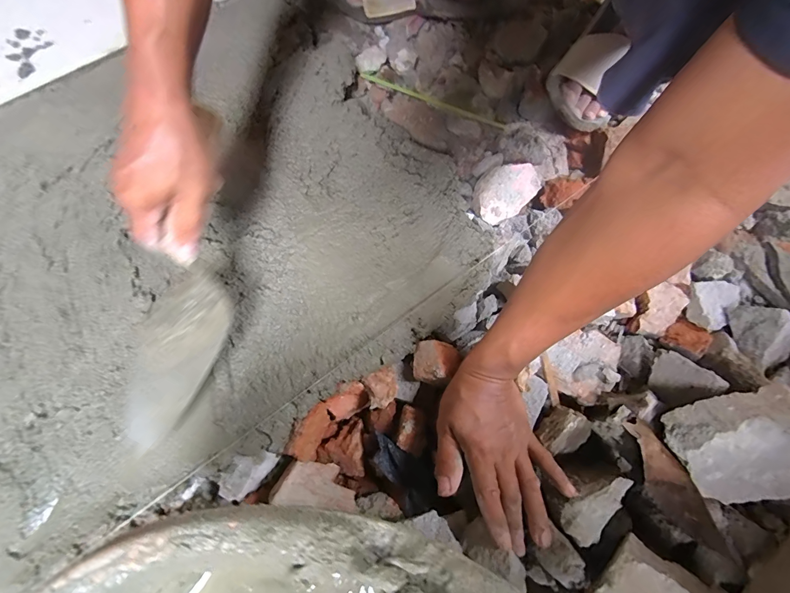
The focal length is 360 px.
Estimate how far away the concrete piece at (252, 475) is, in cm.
35.3
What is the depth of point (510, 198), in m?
0.45
